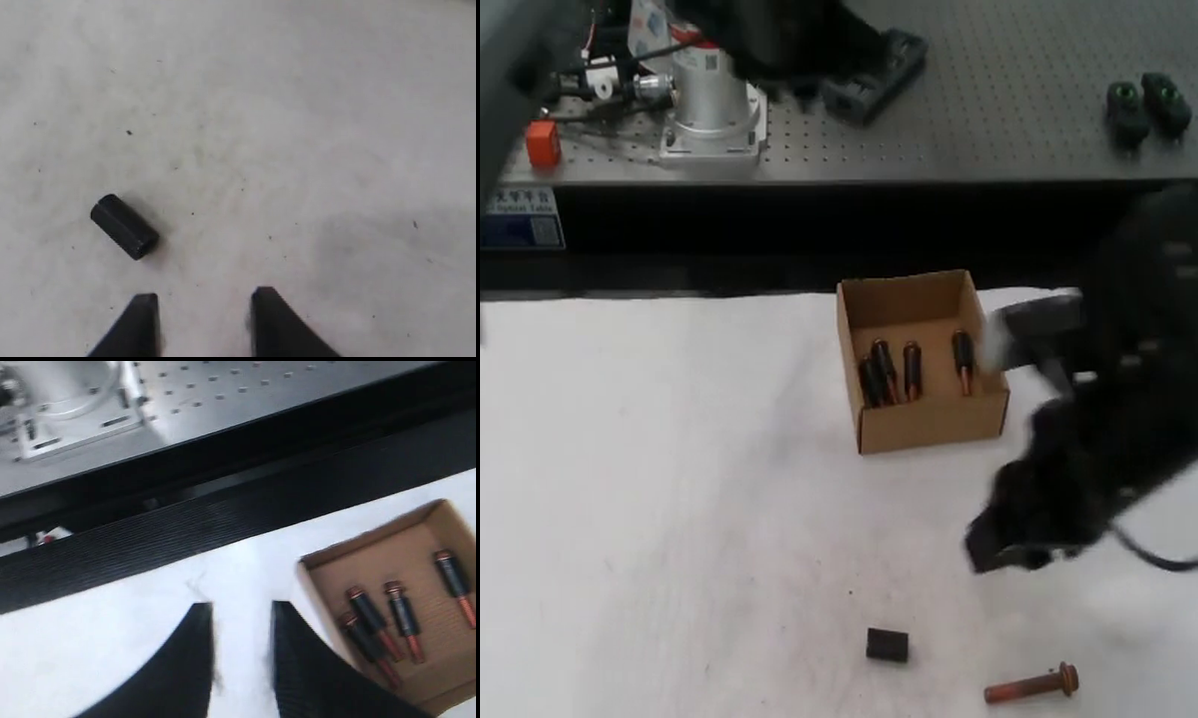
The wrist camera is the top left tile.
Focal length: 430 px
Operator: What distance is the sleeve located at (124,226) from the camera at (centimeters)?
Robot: 22.7cm
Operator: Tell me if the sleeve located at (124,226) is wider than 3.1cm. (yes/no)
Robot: No
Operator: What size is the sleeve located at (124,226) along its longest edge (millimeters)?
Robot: 39mm
